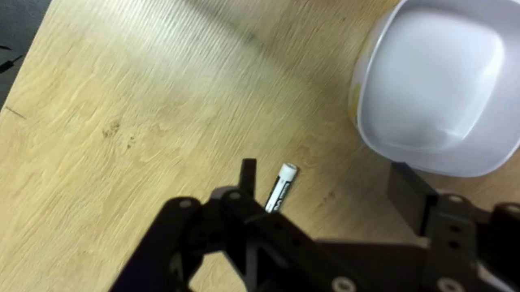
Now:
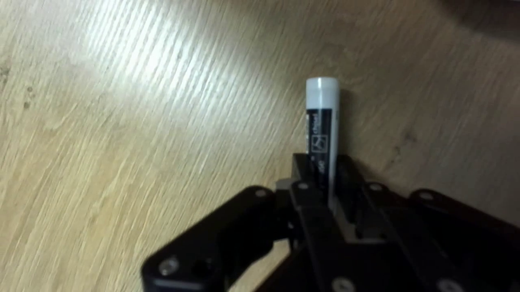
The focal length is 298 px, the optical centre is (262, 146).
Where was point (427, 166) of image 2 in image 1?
[336, 208]
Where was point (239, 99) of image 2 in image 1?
hidden
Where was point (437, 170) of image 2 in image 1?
[341, 210]
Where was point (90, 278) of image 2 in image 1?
hidden
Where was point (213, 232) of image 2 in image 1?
on the gripper
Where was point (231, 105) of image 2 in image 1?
hidden
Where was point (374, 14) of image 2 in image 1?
[327, 137]
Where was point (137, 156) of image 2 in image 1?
[193, 183]
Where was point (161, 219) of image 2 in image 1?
hidden
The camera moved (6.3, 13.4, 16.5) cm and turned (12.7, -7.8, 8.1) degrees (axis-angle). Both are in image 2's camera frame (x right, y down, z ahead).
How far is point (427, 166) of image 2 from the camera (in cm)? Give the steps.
Match in image 1: (336, 208)
Lens distortion: small
Without the rotation = (336, 208) rotated by (-12.7, 7.8, -8.1) degrees = (402, 270)
Disparity in y = 270 - 166 = 104 px
Pixels from centre = 270 - 146 = 124 px
Depth = (focal length × move down - pixels from centre × move ahead) / disparity = (298 × 13.4 - 124 × 16.5) / 104 = (3993.2 - 2046) / 104 = 1947.2 / 104 = 18.7 cm
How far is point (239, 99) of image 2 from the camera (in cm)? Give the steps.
Match in image 1: hidden, so can't triangulate
Depth by eye ≈ 19.7 cm
